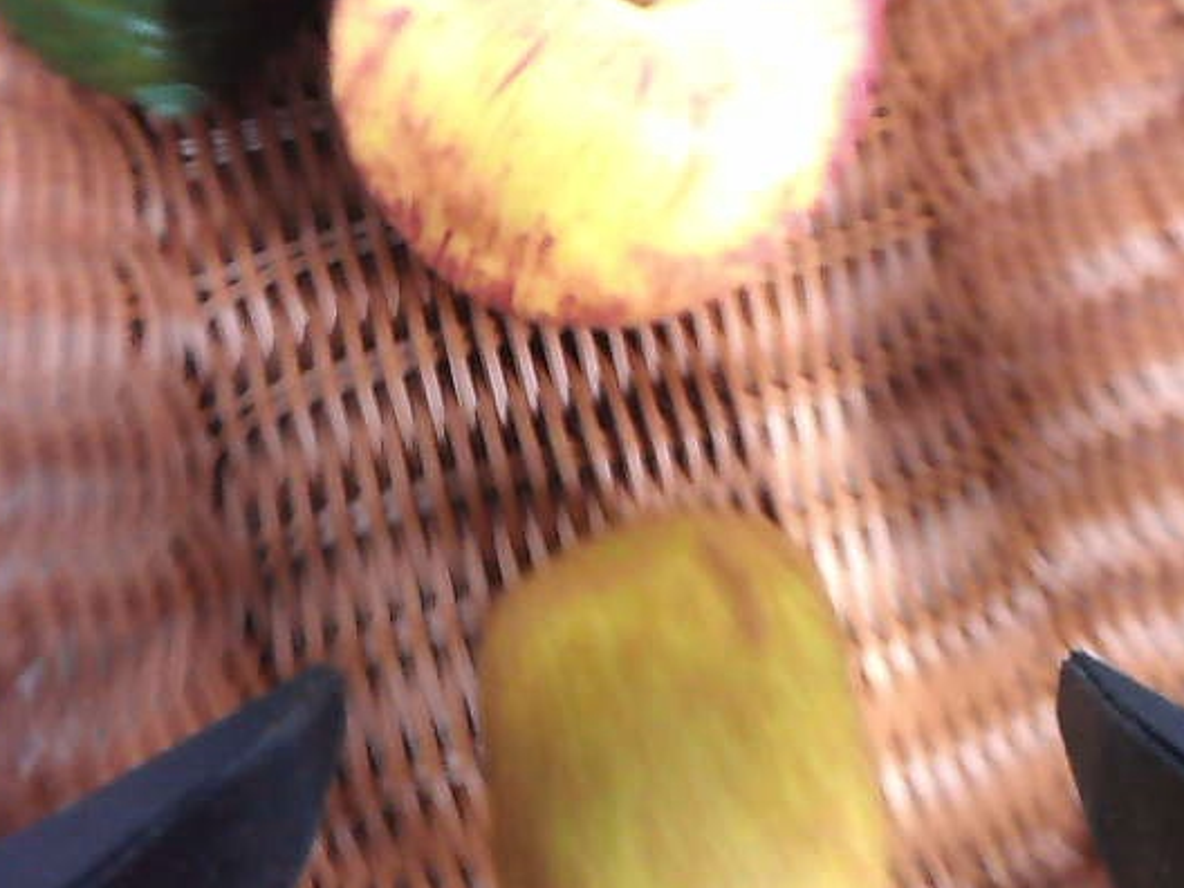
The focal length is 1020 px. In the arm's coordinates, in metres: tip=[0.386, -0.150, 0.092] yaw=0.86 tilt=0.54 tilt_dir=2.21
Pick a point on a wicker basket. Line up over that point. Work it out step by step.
Wicker basket: at (1048, 353)
Spot straight below the gripper: (713, 687)
Error right in the picture ≈ 0.061 m
Error up in the picture ≈ 0.051 m
Picture right, in the arm's axes = (cos(yaw), sin(yaw)) = (cos(0.86), sin(0.86)) = (0.652, 0.758)
Picture up, in the arm's axes = (-sin(yaw), cos(yaw)) = (-0.758, 0.652)
Move = error right · picture right + error up · picture up = 0.061 · (0.652, 0.758) + 0.051 · (-0.758, 0.652) = (0.001, 0.079) m
Goal = tip + move = (0.386, -0.150) + (0.001, 0.079) = (0.387, -0.071) m
Distance to move = √(0.001² + 0.079²) = 0.079 m
Lined up to begin with (within 0.02 m)? 0.079 ≥ 0.02, so no
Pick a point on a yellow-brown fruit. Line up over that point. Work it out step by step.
Yellow-brown fruit: at (678, 765)
Spot straight below the gripper: (713, 687)
Error right in the picture ≈ -0.004 m
Error up in the picture ≈ -0.009 m
Picture right, in the arm's axes = (cos(yaw), sin(yaw)) = (cos(0.86), sin(0.86)) = (0.652, 0.758)
Picture up, in the arm's axes = (-sin(yaw), cos(yaw)) = (-0.758, 0.652)
Move = error right · picture right + error up · picture up = -0.004 · (0.652, 0.758) + (-0.009) · (-0.758, 0.652) = (0.004, -0.009) m
Goal = tip + move = (0.386, -0.150) + (0.004, -0.009) = (0.390, -0.159) m
Distance to move = √(0.004² + (-0.009)²) = 0.010 m
Lined up to begin with (within 0.02 m)? 0.010 < 0.02, so yes
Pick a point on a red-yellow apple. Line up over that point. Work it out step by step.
Red-yellow apple: at (611, 93)
Spot straight below the gripper: (713, 687)
Error right in the picture ≈ -0.014 m
Error up in the picture ≈ 0.066 m
Picture right, in the arm's axes = (cos(yaw), sin(yaw)) = (cos(0.86), sin(0.86)) = (0.652, 0.758)
Picture up, in the arm's axes = (-sin(yaw), cos(yaw)) = (-0.758, 0.652)
Move = error right · picture right + error up · picture up = -0.014 · (0.652, 0.758) + 0.066 · (-0.758, 0.652) = (-0.059, 0.032) m
Goal = tip + move = (0.386, -0.150) + (-0.059, 0.032) = (0.327, -0.118) m
Distance to move = √((-0.059)² + 0.032²) = 0.067 m
Lined up to begin with (within 0.02 m)? 0.067 ≥ 0.02, so no
